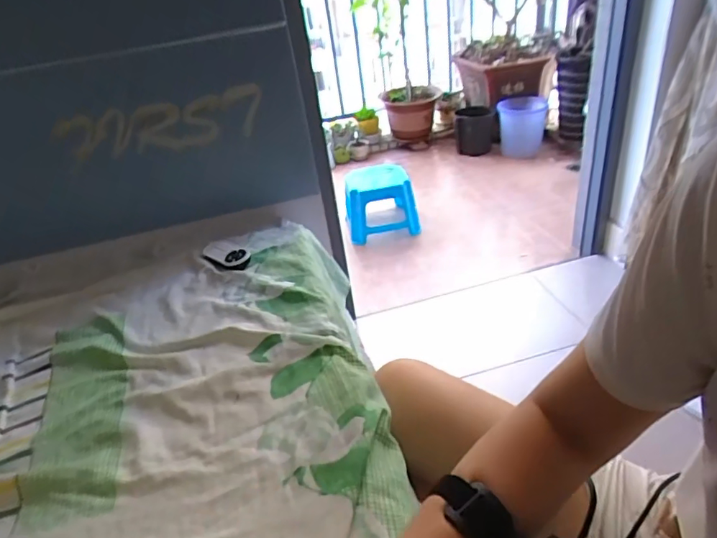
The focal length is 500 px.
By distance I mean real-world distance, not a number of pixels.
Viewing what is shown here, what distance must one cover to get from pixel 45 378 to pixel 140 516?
277mm

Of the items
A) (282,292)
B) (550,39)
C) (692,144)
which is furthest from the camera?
(550,39)

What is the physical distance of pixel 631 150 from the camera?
126.5 cm

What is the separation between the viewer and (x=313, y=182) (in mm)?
956

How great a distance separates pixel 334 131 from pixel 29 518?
1957 millimetres

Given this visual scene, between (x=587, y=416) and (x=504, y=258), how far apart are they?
1.25 m

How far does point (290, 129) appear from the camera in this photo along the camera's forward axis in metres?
0.88

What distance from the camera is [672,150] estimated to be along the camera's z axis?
114.4cm

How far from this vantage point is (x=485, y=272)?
148.4 cm

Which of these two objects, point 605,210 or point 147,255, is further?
point 605,210

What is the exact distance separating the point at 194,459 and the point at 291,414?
0.10m

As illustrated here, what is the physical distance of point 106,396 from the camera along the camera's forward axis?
0.59m

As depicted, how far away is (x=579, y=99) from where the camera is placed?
190.4 cm

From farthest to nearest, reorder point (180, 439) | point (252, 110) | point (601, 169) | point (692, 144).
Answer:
1. point (601, 169)
2. point (692, 144)
3. point (252, 110)
4. point (180, 439)

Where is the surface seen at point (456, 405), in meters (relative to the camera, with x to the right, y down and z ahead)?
(0.126, 0.176, 0.649)

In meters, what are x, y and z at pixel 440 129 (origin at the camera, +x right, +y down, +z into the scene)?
(0.382, -0.648, 2.338)

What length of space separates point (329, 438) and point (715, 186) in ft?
1.26

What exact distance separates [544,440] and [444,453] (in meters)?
0.28

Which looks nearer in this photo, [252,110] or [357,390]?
[357,390]

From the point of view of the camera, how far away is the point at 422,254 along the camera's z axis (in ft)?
5.36

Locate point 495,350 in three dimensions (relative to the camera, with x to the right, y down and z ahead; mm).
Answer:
(383, 228, 1400)

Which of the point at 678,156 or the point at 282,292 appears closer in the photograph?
the point at 282,292

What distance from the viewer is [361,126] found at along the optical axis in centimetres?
226.1
